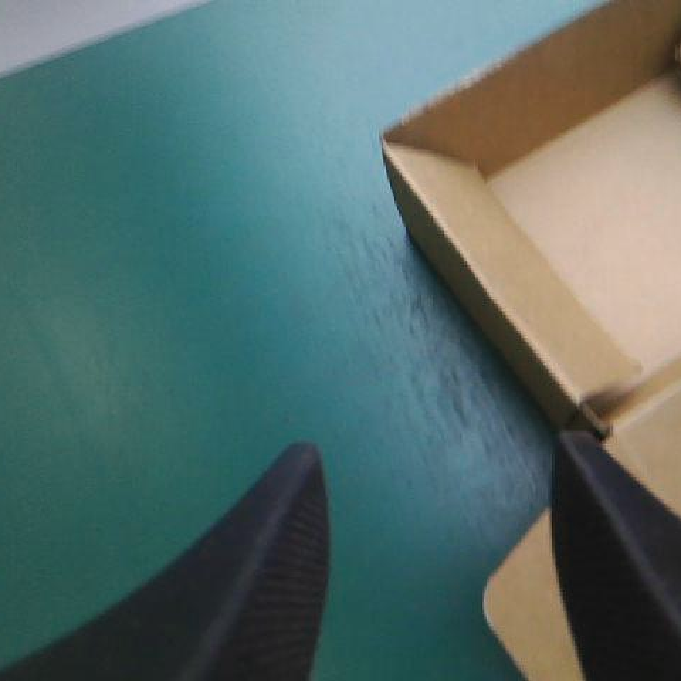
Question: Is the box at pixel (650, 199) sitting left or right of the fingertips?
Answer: Right.

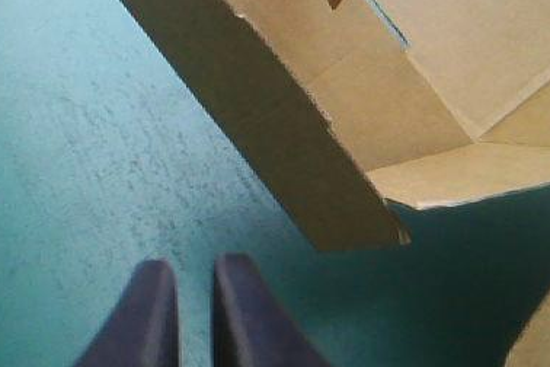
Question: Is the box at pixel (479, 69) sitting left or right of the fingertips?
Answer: Right.

